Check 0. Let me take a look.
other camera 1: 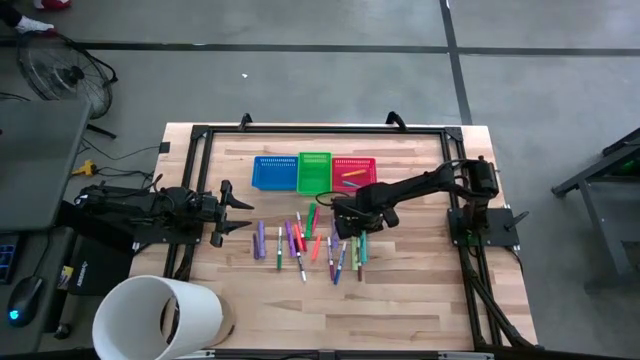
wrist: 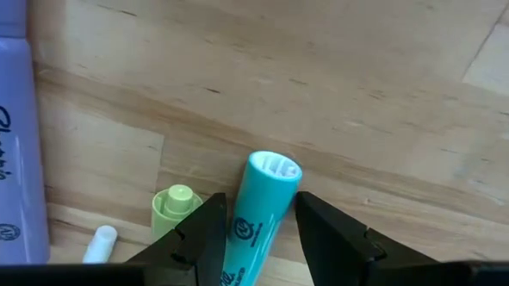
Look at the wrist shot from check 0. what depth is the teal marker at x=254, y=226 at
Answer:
10.2 centimeters
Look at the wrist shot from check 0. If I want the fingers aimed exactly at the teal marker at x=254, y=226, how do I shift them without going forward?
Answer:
0.4 centimeters to the left / 0.4 centimeters down
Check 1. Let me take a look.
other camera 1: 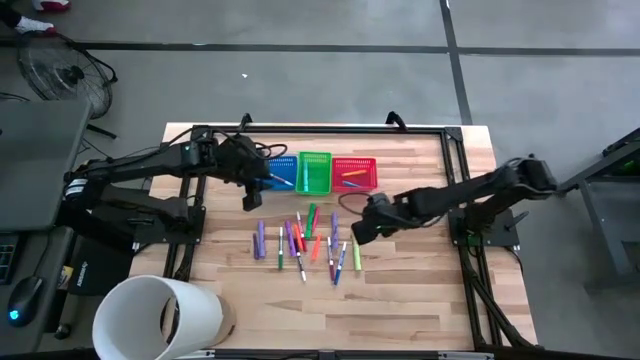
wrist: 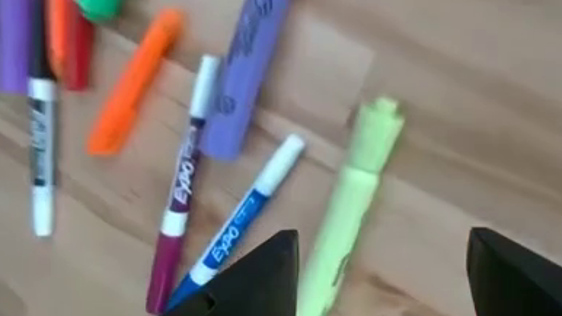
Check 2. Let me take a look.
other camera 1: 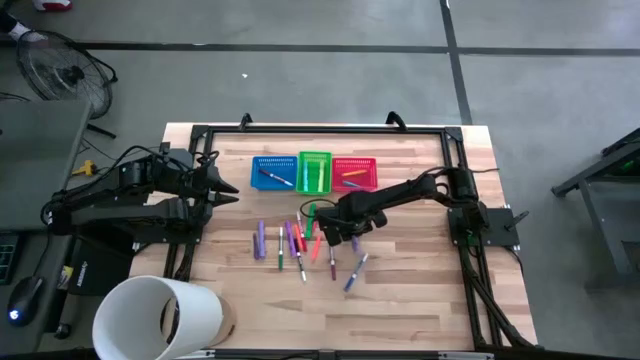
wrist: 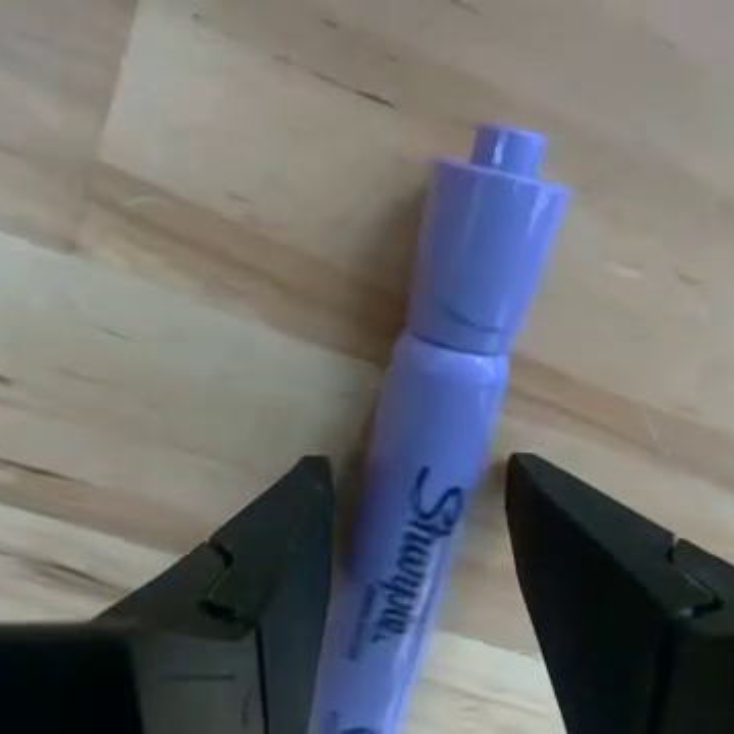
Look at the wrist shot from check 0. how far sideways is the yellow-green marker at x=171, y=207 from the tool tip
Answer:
3.5 centimeters to the left
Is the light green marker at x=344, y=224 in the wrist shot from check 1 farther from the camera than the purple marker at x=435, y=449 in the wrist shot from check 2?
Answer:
Yep
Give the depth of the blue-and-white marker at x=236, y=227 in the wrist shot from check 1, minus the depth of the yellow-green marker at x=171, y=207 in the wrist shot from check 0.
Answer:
11.7 centimeters
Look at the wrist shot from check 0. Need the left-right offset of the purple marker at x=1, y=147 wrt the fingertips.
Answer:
8.6 centimeters to the left
